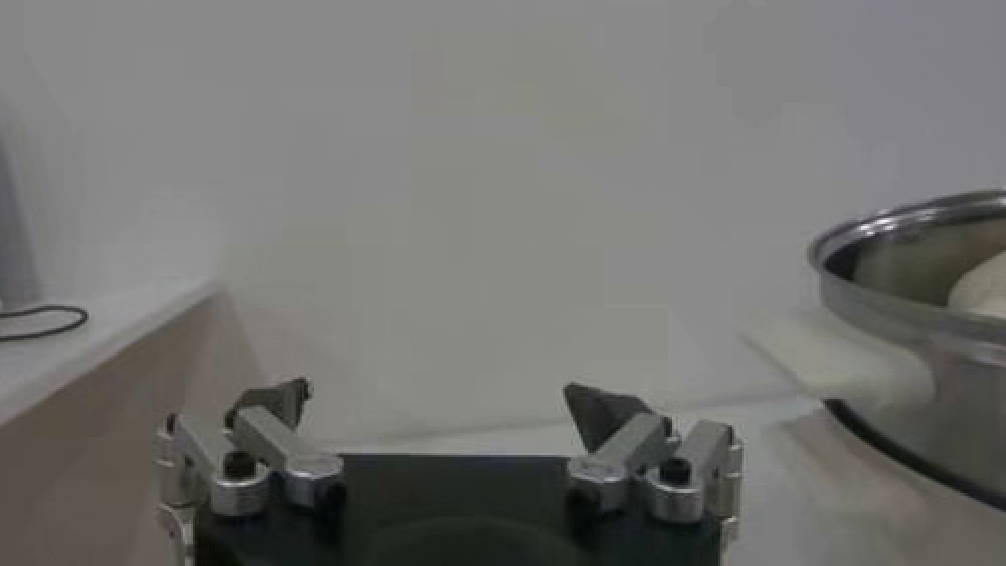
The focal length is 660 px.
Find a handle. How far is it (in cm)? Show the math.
Location: (837, 363)
Opposite edges: (758, 326), (924, 403)
Size in pixels = √((924 − 758)² + (403 − 326)²) = 183 px
Real size ≈ 8.3 cm
Distance = focal length × real size / size in pixels = 660 × 8.3 / 183 = 29.9 cm
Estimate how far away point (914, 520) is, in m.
0.290
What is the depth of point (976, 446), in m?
0.259
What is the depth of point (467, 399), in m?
0.710
